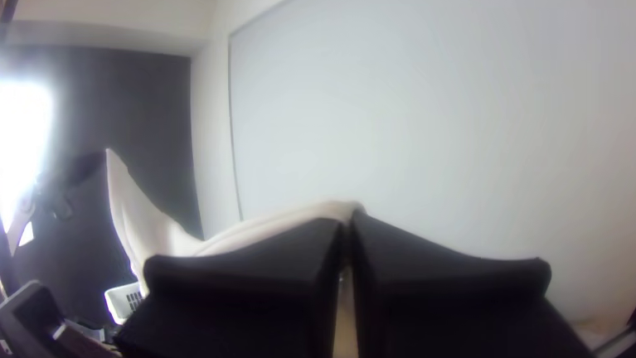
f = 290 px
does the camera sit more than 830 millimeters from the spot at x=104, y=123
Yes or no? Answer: Yes.
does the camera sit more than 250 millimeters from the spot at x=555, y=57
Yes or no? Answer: Yes.
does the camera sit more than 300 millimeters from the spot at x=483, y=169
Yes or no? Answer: Yes.
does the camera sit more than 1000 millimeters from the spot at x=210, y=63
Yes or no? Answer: Yes.
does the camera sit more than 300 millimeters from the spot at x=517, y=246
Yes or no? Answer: Yes.
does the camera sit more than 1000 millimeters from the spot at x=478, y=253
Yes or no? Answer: No.
